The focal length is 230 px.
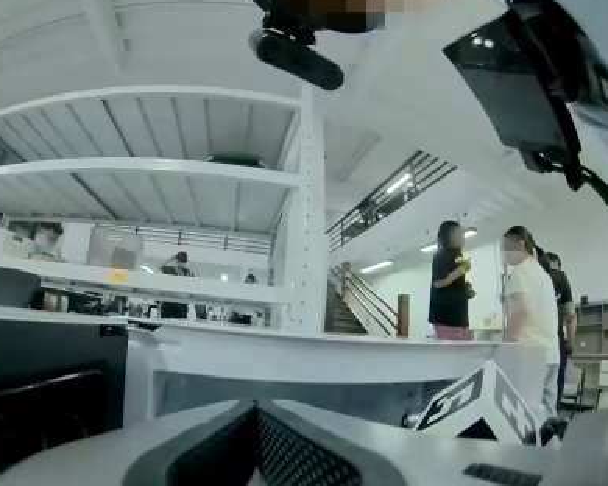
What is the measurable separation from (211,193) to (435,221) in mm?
4191

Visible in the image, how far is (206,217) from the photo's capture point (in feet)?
3.801

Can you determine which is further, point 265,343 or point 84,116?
point 84,116

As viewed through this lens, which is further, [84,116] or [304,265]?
[84,116]

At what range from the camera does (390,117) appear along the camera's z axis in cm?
192.7

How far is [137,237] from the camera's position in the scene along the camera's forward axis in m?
0.931

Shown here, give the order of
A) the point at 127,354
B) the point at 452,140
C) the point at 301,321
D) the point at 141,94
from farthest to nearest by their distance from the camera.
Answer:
the point at 452,140, the point at 141,94, the point at 301,321, the point at 127,354

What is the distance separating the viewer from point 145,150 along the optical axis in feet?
3.881

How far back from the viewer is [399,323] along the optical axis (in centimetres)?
356.5

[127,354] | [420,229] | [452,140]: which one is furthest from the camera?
[420,229]

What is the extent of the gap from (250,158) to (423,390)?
1.044 metres

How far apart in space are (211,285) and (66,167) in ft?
2.443

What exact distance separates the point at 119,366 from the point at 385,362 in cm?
17.6

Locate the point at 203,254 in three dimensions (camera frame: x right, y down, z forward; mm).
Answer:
(-2825, 273, 6294)

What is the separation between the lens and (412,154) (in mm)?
4344

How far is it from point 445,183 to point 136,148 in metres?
3.643

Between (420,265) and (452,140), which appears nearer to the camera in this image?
(452,140)

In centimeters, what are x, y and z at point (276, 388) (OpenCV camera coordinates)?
(-3.7, 23.4, 33.3)

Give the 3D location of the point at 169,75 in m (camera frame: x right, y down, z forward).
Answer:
(-0.965, -1.372, 1.522)

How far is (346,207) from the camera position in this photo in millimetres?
7057

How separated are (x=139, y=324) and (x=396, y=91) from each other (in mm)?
2409

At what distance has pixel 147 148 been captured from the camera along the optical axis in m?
1.179

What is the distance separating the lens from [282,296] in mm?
695
